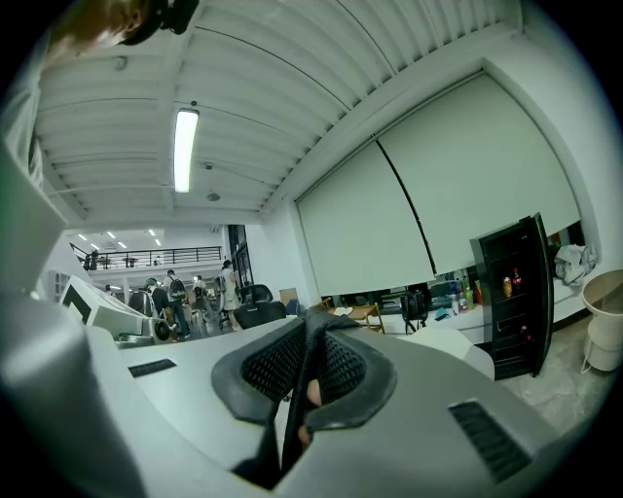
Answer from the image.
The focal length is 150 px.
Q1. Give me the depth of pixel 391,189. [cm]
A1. 140.7 centimetres or so.

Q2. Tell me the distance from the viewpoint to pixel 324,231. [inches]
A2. Its depth is about 84.5 inches.

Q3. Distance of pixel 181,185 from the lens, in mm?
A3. Approximately 1321 millimetres.

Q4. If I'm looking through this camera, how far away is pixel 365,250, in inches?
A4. It's 66.6 inches away.

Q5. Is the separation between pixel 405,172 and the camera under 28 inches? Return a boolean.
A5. False

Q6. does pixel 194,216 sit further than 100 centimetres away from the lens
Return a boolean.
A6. True

